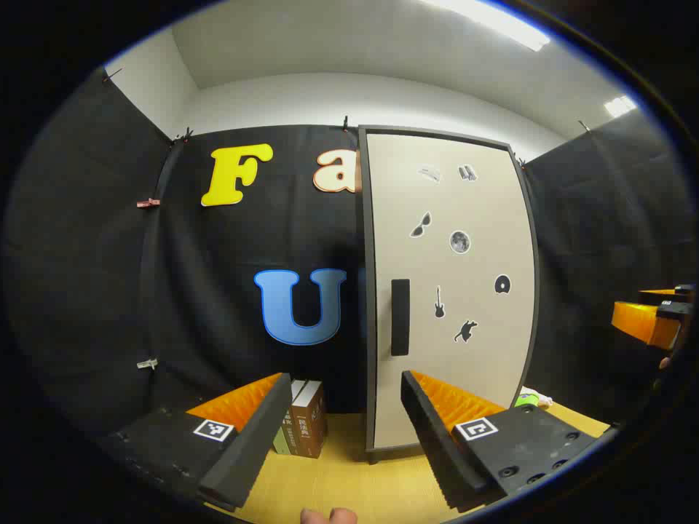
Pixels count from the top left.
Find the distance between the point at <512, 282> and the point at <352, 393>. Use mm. 753 millimeters
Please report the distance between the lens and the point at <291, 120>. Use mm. 900 millimeters
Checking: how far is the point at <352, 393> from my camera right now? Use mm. 798 millimeters
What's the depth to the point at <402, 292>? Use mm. 383 millimeters
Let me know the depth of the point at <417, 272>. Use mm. 412 millimeters
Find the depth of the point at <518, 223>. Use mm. 417 millimeters
